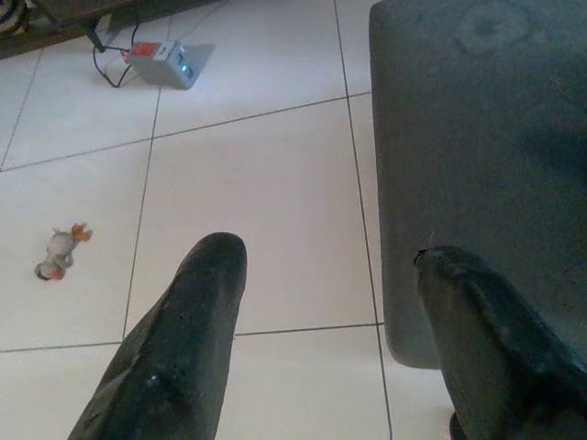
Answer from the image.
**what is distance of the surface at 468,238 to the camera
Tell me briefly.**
The z-distance from the camera to the surface at 468,238 is 382mm.

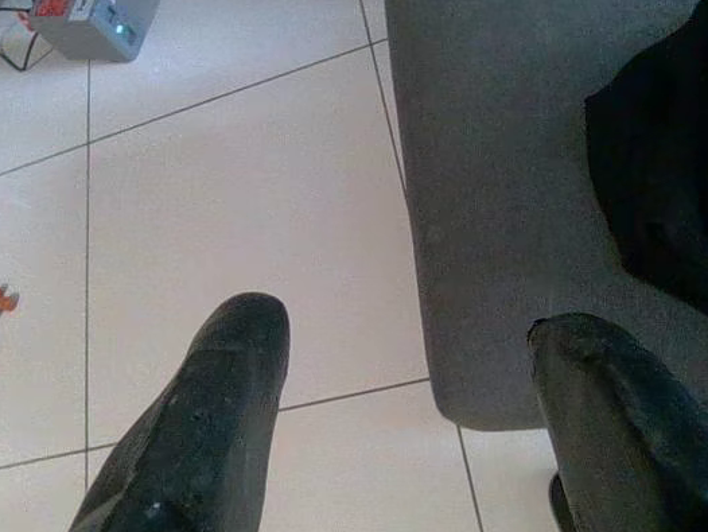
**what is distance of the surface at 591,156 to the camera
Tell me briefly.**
The z-distance from the camera to the surface at 591,156 is 365mm.

